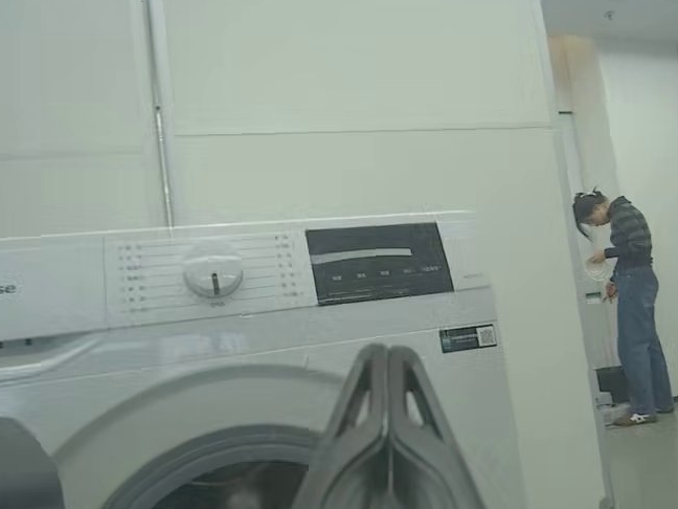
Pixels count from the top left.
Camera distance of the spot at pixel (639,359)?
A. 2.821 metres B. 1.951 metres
A

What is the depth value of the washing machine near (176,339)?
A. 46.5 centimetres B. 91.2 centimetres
A

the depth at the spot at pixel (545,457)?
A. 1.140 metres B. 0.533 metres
A

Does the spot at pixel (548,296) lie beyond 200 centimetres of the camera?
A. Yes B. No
B

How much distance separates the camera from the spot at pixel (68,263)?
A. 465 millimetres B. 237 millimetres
A

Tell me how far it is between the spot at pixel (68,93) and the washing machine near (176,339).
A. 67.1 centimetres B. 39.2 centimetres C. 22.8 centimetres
A

